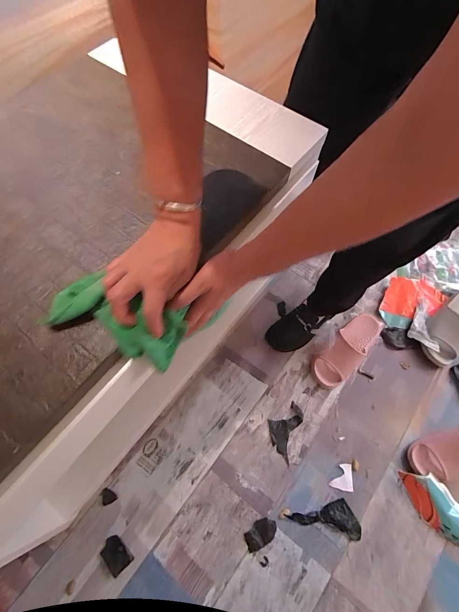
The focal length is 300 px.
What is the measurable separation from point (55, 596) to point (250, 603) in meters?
0.401

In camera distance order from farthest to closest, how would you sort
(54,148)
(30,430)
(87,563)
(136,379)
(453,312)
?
(453,312) → (87,563) → (54,148) → (136,379) → (30,430)

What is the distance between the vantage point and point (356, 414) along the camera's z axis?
777 mm

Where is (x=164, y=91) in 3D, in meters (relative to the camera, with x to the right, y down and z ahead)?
(-0.061, -0.200, 0.281)

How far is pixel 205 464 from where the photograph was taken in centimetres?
72.9

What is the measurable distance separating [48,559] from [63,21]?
1.088 metres

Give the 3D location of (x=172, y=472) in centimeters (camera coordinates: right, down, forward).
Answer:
(-13.8, 40.3, 72.6)

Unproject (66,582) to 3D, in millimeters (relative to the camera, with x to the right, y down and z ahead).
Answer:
(-342, 579, 629)

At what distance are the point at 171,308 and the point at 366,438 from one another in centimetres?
64.8

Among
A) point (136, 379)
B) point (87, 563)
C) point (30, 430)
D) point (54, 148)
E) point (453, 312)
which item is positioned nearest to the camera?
point (30, 430)

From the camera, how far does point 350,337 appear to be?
0.825 metres

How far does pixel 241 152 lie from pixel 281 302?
504 mm

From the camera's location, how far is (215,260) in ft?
1.236

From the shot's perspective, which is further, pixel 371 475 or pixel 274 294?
pixel 274 294

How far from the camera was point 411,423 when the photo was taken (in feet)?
2.480

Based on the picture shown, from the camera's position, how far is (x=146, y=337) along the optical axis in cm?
37.9

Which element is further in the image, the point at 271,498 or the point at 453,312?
the point at 453,312

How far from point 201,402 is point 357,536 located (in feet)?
1.494

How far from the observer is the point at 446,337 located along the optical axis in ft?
2.667

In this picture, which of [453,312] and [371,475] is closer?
[371,475]

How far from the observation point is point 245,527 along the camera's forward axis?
67.6 cm

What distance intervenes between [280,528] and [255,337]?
45.6 centimetres

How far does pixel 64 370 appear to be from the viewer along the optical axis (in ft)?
1.166
